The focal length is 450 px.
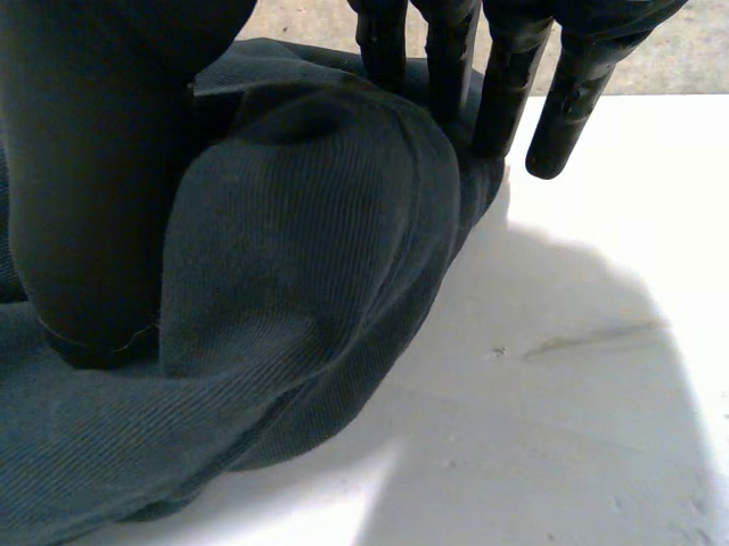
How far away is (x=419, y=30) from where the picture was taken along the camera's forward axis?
582 mm

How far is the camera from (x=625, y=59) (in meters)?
0.500

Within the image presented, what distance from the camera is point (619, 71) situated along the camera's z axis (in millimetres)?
505

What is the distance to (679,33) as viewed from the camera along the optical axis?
46.9cm

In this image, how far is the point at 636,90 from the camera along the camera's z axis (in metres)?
0.507
